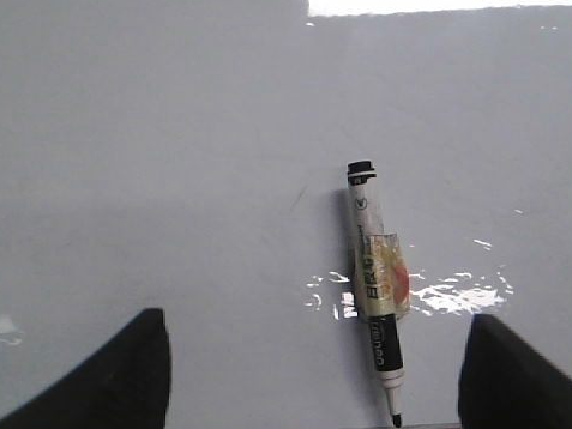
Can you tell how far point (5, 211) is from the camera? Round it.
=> ~13 in
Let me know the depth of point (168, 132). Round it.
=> ~13 in
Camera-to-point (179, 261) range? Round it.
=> ~13 in
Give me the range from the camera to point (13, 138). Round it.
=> ~13 in
